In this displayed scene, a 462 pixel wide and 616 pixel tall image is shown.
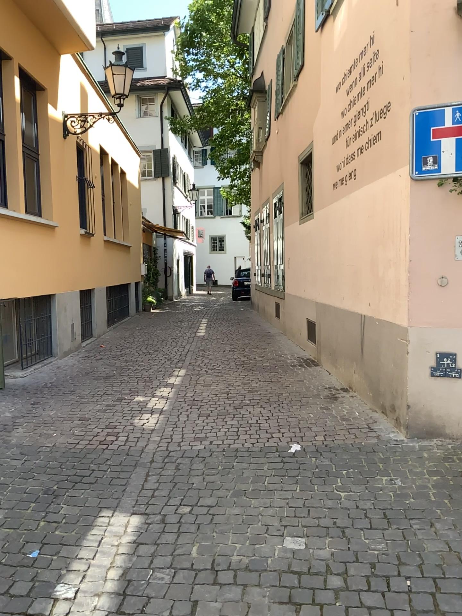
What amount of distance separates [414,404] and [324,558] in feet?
6.73

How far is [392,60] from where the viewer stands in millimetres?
4223

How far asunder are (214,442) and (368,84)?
3.57m

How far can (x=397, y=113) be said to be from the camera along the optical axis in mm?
4168

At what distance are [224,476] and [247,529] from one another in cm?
74

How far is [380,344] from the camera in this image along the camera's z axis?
4.67 m

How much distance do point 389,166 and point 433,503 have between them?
8.85ft

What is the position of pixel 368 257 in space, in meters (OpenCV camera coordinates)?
(1.30, -0.46, 4.89)

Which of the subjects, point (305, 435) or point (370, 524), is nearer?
point (370, 524)

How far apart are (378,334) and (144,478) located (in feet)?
8.05

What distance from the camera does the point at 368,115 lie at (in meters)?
4.80

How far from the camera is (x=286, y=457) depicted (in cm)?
390

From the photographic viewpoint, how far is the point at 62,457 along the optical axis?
394 cm

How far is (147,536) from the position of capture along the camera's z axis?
284 centimetres

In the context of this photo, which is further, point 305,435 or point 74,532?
point 305,435

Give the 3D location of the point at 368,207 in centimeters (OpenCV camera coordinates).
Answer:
(128, -94, 483)

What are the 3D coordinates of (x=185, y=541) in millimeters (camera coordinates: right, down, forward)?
(-252, 1271, 2771)

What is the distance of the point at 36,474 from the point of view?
143 inches

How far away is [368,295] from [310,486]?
216 cm

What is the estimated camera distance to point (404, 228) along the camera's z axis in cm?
421
